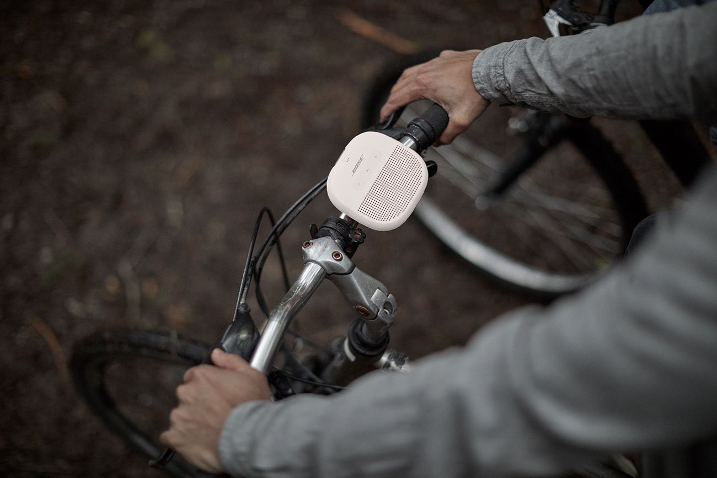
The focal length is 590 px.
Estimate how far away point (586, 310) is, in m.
0.425
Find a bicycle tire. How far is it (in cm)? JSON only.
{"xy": [495, 243], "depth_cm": 128.4}
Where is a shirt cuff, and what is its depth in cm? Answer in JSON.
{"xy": [492, 73], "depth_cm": 68.1}
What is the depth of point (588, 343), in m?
0.417
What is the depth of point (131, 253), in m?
1.236
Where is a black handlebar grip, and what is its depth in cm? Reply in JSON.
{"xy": [427, 127], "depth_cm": 67.3}
